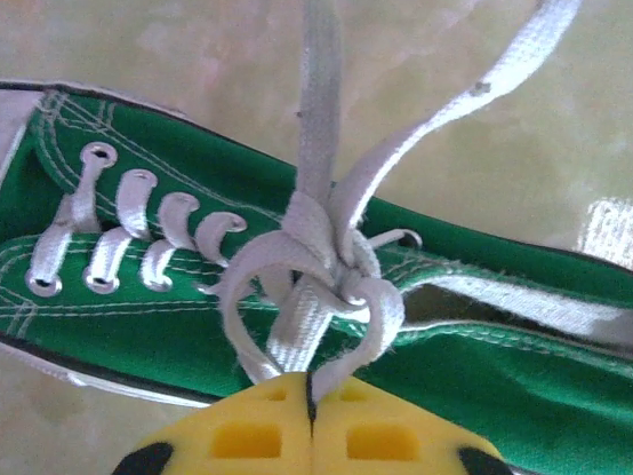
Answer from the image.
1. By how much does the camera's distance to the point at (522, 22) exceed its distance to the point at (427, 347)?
About 5.3 centimeters
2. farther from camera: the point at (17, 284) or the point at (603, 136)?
The point at (603, 136)
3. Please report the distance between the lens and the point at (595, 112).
About 16.2 centimeters
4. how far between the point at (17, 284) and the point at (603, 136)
About 19.9 centimeters
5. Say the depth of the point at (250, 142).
About 16.8 centimeters
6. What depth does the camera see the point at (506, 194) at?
About 15.9 centimeters
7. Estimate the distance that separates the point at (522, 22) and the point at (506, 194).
About 6.9 centimeters
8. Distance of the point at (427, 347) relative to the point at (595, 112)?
About 11.2 centimeters
